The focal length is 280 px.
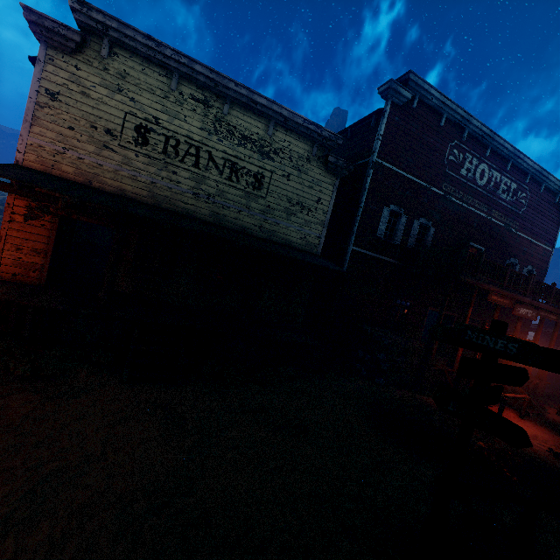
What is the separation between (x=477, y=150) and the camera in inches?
579

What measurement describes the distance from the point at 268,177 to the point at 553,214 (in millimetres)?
19822

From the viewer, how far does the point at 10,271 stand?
8.00m

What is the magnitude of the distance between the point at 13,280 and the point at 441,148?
17.8 m

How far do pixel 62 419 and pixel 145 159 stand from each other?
24.6 feet

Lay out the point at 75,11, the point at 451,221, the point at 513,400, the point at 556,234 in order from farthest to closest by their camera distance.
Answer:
the point at 556,234 > the point at 451,221 > the point at 513,400 > the point at 75,11

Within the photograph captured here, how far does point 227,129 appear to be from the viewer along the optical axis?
31.8ft

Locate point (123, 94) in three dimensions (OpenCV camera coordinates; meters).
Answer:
(-4.70, -5.57, 8.43)

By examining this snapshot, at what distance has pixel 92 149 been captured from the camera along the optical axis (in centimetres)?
833

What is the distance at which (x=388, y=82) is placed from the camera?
11.9 meters

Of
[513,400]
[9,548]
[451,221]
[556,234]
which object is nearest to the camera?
[9,548]

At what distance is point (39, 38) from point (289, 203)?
330 inches

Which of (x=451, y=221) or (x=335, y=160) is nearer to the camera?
(x=335, y=160)

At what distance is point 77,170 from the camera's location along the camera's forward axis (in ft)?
27.1

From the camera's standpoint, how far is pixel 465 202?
1491cm

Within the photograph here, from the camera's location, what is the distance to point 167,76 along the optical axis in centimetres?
880

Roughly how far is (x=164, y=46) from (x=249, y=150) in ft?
12.2

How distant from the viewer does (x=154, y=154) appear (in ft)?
29.5

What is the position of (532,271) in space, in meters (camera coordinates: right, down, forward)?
(16.41, -0.54, 18.20)

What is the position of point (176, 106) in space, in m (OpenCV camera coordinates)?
(-3.34, -5.59, 9.02)

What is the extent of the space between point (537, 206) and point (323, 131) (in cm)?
1592

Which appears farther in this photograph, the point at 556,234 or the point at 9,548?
the point at 556,234

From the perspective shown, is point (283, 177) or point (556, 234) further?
point (556, 234)
